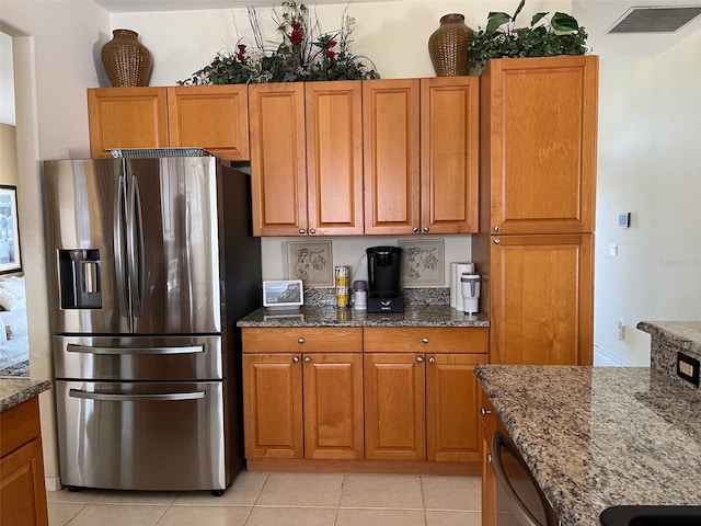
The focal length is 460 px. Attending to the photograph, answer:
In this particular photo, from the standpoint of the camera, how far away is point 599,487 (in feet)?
2.74

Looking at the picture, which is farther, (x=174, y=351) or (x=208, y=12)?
(x=208, y=12)

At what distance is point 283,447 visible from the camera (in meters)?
2.63

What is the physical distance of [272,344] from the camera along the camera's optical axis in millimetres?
2588

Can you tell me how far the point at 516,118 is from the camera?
2416 millimetres

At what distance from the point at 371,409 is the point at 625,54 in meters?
3.56

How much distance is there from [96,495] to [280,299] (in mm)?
1448

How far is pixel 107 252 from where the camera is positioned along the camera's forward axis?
7.79 ft

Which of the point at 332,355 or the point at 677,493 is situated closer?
the point at 677,493

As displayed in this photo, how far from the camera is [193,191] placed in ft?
7.71

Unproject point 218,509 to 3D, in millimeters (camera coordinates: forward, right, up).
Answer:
(2365, -672, -1253)

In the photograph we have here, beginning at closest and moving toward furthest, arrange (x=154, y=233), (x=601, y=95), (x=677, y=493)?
(x=677, y=493)
(x=154, y=233)
(x=601, y=95)

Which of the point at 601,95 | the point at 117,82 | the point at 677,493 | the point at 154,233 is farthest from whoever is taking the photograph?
the point at 601,95

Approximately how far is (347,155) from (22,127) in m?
1.72

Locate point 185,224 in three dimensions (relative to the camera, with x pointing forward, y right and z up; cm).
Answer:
(236, -84, 20)

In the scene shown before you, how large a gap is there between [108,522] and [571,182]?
2.89 m

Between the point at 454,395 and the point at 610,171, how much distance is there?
3300 millimetres

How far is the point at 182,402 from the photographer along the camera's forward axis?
241 centimetres

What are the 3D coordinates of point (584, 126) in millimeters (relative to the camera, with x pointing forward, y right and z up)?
(2398, 1208, 705)

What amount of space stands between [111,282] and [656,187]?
163 inches

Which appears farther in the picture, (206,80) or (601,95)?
(601,95)

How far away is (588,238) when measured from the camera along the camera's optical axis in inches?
95.9

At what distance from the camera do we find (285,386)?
2.60 m
